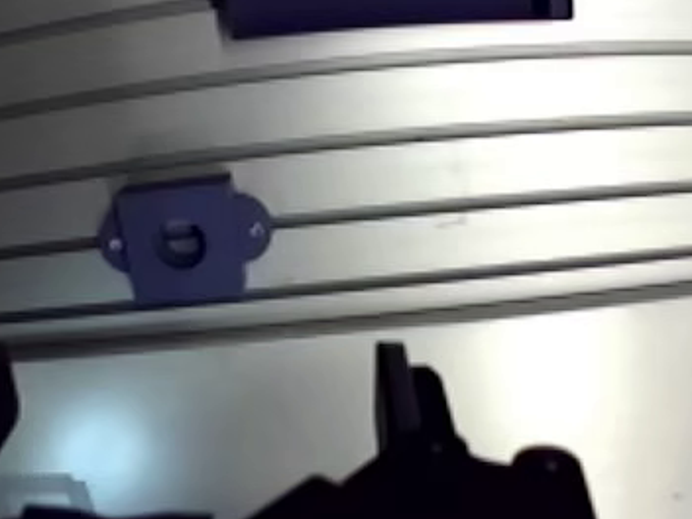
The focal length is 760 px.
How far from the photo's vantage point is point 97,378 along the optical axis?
0.526 meters

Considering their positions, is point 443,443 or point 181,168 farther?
point 181,168

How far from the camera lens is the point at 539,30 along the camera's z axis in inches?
18.17

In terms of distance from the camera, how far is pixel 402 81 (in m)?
0.472

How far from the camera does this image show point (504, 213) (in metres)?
0.504

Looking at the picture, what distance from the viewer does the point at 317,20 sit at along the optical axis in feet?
1.479

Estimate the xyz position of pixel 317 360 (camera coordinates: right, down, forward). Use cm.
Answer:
(-2.0, 7.1, 52.8)

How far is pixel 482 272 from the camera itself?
52.3 centimetres

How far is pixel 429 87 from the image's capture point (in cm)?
47.4

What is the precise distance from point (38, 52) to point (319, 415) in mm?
324

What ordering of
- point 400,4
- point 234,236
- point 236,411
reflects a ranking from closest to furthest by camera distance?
point 400,4, point 234,236, point 236,411

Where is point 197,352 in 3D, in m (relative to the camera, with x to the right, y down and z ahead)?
(-0.104, 0.066, 0.523)

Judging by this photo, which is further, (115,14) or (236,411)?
(236,411)

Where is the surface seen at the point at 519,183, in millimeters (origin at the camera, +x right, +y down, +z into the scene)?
(117, -51, 497)

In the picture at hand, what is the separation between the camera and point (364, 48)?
464 millimetres

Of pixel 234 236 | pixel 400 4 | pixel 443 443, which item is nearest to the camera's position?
pixel 443 443

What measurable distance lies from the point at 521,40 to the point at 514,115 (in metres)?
0.050

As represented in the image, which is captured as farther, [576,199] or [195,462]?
[195,462]

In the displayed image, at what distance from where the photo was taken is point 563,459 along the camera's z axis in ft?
0.388

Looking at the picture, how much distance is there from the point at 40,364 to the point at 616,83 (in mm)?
453

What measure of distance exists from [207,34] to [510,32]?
19.3cm

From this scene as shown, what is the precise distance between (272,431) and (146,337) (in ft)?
0.379

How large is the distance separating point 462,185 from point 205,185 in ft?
0.552
